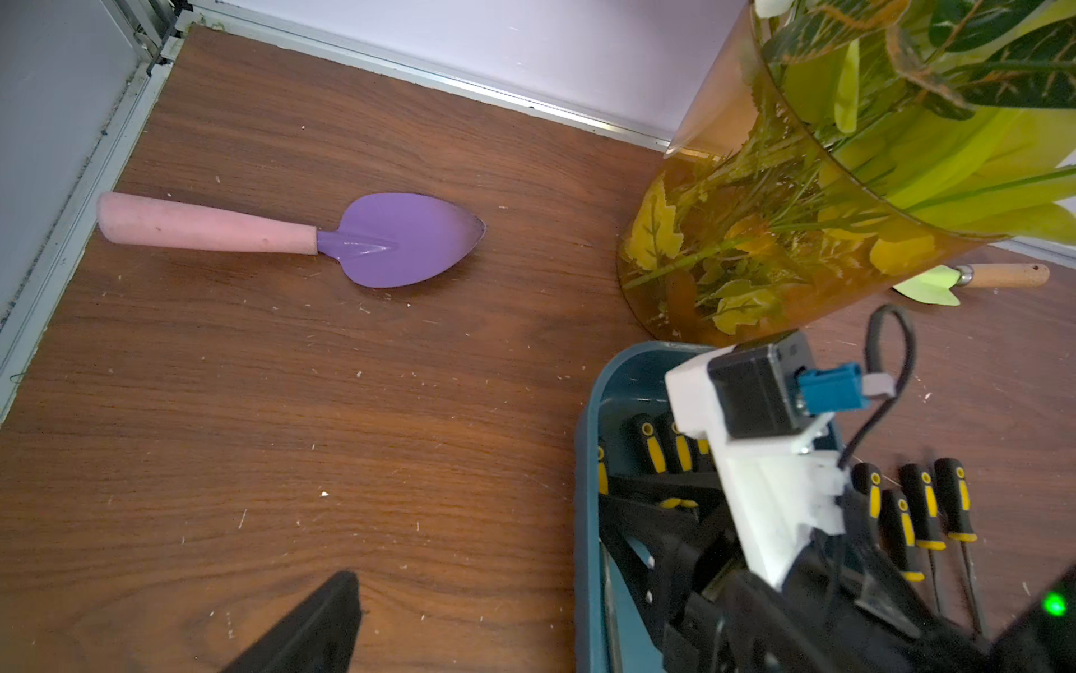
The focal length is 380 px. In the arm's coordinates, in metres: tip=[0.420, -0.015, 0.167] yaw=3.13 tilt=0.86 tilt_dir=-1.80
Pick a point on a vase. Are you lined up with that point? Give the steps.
Vase: pixel (779, 222)
Where the gripper would land if it went straight down: (478, 543)
Offset right in the image ≈ 0.130 m
Offset up in the image ≈ 0.145 m
Image right, in the arm's axes = (cos(yaw), sin(yaw)) = (cos(3.13), sin(3.13)) = (-1.000, 0.012)
Image up, in the arm's axes = (-sin(yaw), cos(yaw)) = (-0.012, -1.000)
Move = offset right × image right + offset up × image up = 0.130 × (-1.000, 0.012) + 0.145 × (-0.012, -1.000) = (-0.132, -0.143) m
Goal = tip + move = (0.420, -0.015) + (-0.132, -0.143) = (0.288, -0.158) m
Length of the move = √((-0.132)² + (-0.143)²) = 0.195 m
Lined up (within 0.02 m)? 0.195 ≥ 0.02, so no
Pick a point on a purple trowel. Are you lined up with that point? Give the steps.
Purple trowel: pixel (401, 236)
Where the gripper would land if it went straight down: (478, 543)
Offset right in the image ≈ -0.068 m
Offset up in the image ≈ 0.195 m
Image right, in the arm's axes = (cos(yaw), sin(yaw)) = (cos(3.13), sin(3.13)) = (-1.000, 0.012)
Image up, in the arm's axes = (-sin(yaw), cos(yaw)) = (-0.012, -1.000)
Move = offset right × image right + offset up × image up = -0.068 × (-1.000, 0.012) + 0.195 × (-0.012, -1.000) = (0.066, -0.196) m
Goal = tip + move = (0.420, -0.015) + (0.066, -0.196) = (0.486, -0.211) m
Length of the move = √(0.066² + (-0.196)²) = 0.207 m
Lined up (within 0.02 m)? 0.207 ≥ 0.02, so no
